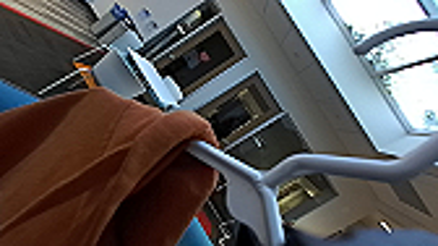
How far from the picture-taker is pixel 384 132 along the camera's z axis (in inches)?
120.92

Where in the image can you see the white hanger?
(261, 186)

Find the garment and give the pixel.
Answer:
[84, 171]
